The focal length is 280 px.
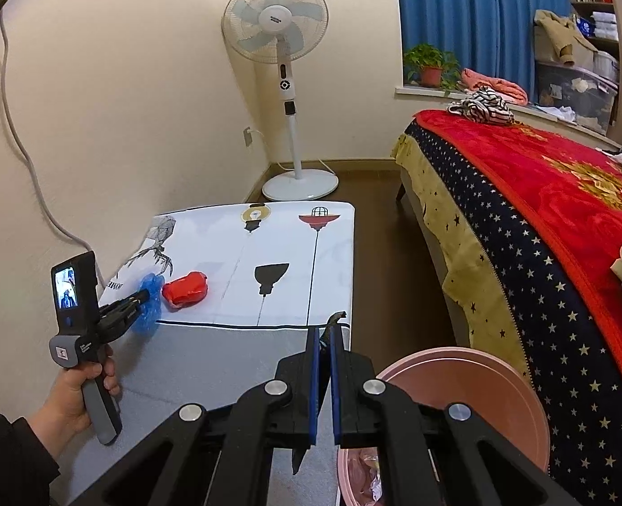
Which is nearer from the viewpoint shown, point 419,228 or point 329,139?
point 419,228

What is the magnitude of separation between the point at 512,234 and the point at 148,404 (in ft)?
1.735

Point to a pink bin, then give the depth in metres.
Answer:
(467, 377), 0.288 metres

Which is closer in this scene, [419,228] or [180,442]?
[180,442]

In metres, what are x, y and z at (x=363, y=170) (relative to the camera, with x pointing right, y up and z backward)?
(0.309, 0.489, -1.565)

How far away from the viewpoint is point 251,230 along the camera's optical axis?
1.727ft

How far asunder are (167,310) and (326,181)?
1.131 meters

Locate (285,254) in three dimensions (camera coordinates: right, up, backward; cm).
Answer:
(-4.2, -0.3, -45.6)

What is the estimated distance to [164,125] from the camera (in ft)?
2.046

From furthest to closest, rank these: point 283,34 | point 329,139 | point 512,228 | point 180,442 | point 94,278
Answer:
point 329,139 > point 283,34 > point 512,228 > point 94,278 > point 180,442

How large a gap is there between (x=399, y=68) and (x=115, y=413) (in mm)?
1645

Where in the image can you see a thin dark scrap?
(335, 321)

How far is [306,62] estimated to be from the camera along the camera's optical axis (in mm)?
1181

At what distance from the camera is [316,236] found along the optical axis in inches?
19.02

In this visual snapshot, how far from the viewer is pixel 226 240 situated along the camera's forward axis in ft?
1.682

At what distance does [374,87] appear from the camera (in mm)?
1243

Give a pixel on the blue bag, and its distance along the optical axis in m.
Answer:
(151, 303), 0.361 m

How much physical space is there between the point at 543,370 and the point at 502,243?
192 millimetres

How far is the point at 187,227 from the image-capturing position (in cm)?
57.1

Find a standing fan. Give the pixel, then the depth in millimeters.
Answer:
[285, 85], 1096 millimeters

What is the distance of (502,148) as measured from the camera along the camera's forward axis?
1.544ft
